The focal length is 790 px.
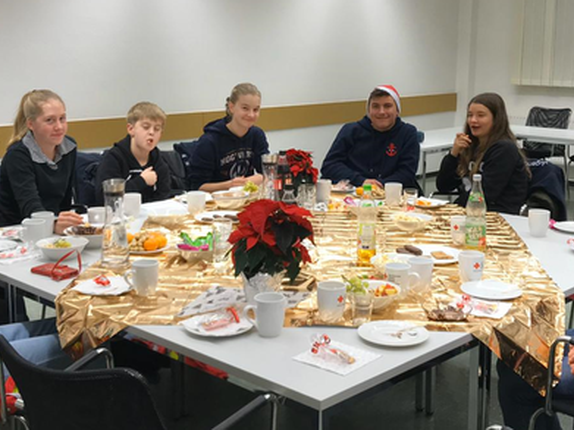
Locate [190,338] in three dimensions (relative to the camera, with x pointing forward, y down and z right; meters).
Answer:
(2.07, 0.32, -0.25)

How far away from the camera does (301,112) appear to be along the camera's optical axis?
769cm

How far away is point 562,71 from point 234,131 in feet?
17.9

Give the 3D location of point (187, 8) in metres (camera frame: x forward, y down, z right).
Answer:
(6.55, -1.70, -0.82)

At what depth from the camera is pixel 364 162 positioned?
5029mm

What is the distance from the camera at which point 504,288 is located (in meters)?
2.41

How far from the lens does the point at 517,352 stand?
2.12m

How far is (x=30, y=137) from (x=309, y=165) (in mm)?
1360

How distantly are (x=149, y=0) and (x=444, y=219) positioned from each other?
12.4ft

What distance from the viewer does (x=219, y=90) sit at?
6.91 meters

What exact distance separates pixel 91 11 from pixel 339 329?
455cm

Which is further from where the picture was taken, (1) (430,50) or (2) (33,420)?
(1) (430,50)

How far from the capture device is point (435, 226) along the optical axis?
330cm

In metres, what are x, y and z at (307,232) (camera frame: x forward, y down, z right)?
(2.15, 0.05, 0.06)

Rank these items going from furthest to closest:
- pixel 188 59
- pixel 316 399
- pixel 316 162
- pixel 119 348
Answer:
pixel 316 162 > pixel 188 59 > pixel 119 348 > pixel 316 399

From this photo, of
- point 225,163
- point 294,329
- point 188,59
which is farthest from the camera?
point 188,59

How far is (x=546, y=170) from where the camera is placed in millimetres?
4230

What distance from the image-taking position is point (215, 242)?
108 inches

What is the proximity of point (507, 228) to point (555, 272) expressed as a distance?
0.63m

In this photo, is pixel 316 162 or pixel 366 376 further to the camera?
pixel 316 162

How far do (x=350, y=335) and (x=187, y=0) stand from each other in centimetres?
501

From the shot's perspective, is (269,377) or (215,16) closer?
(269,377)

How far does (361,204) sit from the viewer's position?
127 inches
